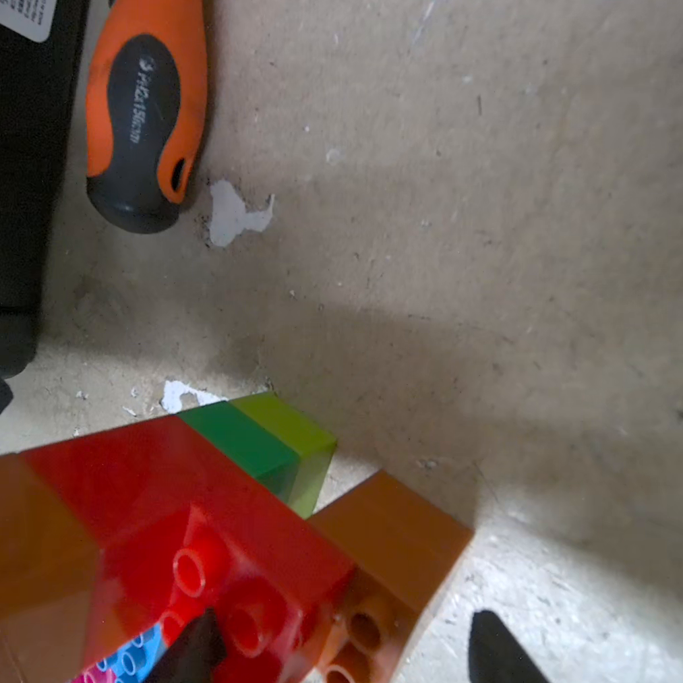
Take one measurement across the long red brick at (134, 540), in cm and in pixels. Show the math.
Actual size ≈ 7.1 cm
Opposite edges: (26, 452), (302, 678)
Size in pixels = √((302 − 26)² + (678 − 452)²) = 357 px
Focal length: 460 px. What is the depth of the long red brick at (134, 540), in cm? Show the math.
Distance = focal length × actual size / size in pixels = 460 × 7.1 / 357 = 9.1 cm
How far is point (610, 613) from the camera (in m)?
0.11
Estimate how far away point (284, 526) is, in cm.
10.1
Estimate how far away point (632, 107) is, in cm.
9.4
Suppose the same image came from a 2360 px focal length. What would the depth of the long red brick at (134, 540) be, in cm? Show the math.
Distance = focal length × actual size / size in pixels = 2360 × 7.1 / 357 = 46.9 cm
